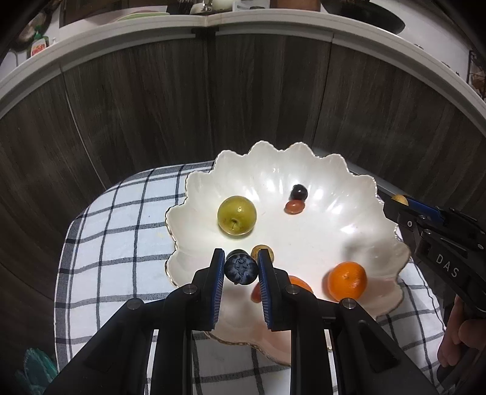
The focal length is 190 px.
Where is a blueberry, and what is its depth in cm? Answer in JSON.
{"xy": [240, 266], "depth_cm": 11.1}
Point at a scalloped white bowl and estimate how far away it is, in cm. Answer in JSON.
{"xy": [341, 224], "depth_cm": 24.7}
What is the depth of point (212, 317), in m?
0.07
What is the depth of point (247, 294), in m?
0.19
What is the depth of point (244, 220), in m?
0.21
